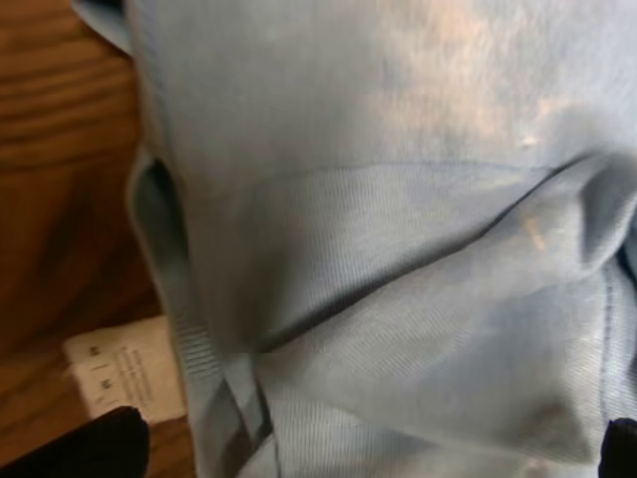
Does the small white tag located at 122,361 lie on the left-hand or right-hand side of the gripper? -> left
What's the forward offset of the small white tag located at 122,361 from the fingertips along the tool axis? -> 23 mm
